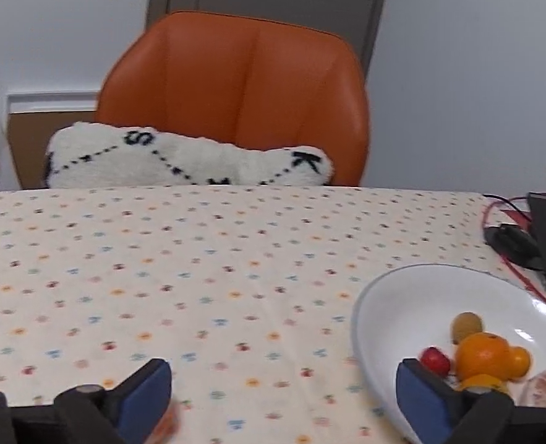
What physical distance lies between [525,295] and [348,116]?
0.472 meters

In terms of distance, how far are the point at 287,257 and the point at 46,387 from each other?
0.770 feet

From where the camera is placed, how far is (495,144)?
1.190m

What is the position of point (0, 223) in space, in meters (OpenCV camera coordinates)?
(-0.255, -0.003, 0.379)

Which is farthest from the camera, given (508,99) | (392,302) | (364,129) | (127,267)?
(508,99)

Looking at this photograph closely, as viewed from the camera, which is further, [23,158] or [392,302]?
[23,158]

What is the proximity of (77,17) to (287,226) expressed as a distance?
1366 millimetres

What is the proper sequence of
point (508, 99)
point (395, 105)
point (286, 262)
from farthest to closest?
point (395, 105), point (508, 99), point (286, 262)

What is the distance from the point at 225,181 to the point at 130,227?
34.2 centimetres

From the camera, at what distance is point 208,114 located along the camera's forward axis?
82.4cm

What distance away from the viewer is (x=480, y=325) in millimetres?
318

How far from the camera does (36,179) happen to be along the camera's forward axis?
5.039 ft

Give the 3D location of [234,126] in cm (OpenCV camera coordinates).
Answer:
(-7.2, -17.7, 83.9)

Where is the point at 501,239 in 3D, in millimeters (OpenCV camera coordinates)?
(274, 17, 506)

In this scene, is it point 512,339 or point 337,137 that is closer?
point 512,339

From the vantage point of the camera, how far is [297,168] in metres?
0.730

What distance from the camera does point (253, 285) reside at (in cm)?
36.5

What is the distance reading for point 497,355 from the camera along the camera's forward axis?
0.897ft

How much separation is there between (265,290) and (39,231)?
0.696 ft

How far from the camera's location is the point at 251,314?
333 millimetres

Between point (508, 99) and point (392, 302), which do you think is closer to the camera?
point (392, 302)

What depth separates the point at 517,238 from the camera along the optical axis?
495mm

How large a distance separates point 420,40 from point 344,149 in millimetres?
994
